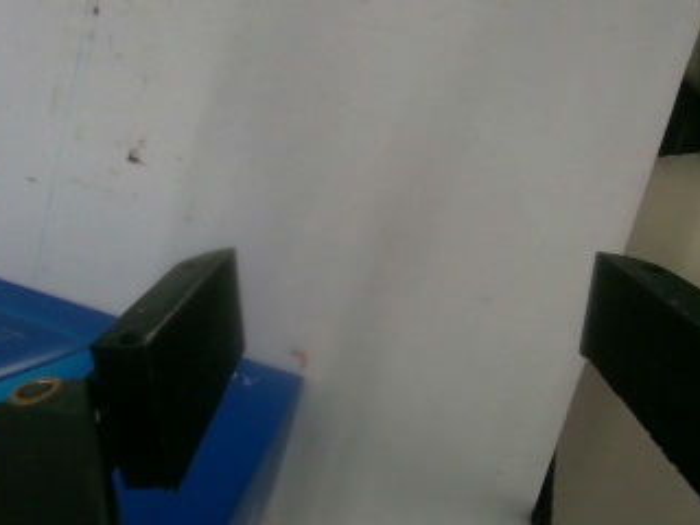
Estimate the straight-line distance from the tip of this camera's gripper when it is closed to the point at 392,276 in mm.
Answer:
134

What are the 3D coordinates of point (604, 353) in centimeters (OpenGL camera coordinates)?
(5.2, -1.9, -9.6)

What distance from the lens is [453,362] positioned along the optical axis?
0.814ft

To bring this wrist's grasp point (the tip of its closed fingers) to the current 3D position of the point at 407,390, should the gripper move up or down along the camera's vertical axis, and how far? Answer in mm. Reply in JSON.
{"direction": "down", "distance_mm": 60}

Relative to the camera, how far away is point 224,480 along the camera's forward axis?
0.160 metres

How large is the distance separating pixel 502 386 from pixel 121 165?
0.757 ft

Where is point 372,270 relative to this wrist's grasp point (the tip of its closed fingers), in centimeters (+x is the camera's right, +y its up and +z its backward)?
(-0.1, 0.4, -13.4)

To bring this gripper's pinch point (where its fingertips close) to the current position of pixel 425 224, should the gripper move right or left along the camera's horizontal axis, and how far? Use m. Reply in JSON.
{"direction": "right", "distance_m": 0.025}

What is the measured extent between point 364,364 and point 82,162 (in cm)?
18.2

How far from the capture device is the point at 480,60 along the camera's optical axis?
0.763 ft

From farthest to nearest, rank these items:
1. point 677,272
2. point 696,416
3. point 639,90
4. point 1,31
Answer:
point 677,272, point 1,31, point 639,90, point 696,416

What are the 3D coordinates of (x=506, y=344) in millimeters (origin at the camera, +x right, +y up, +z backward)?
(82, -43, -245)

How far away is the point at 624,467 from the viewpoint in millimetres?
585

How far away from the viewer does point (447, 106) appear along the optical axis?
0.774ft

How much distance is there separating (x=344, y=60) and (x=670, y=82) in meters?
0.161

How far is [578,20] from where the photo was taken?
22.7 cm

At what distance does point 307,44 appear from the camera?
0.238 meters

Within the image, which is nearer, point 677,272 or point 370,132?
point 370,132

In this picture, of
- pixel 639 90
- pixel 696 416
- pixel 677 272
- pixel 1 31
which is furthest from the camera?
pixel 677 272

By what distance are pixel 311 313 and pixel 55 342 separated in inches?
4.54

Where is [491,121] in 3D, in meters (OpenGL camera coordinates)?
(0.071, 0.071, -0.235)

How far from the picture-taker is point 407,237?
0.244 meters

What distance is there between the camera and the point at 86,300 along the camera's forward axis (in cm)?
26.0

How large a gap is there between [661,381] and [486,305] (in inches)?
6.52

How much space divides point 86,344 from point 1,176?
0.115 m
